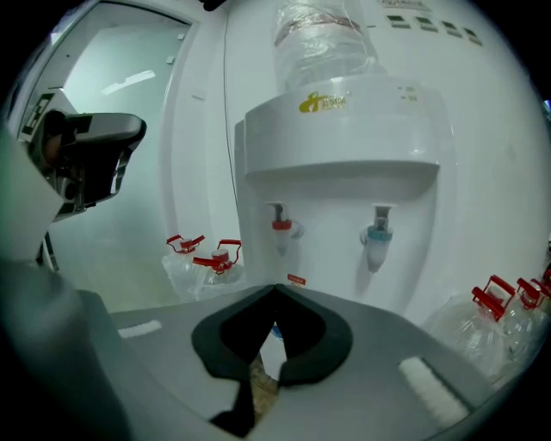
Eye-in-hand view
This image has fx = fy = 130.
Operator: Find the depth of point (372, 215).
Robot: 130 mm
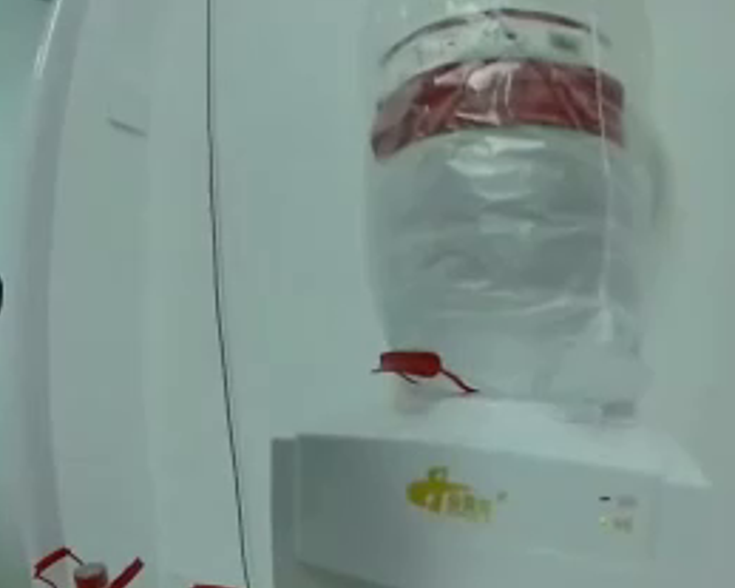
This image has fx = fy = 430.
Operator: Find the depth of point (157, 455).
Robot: 848 mm
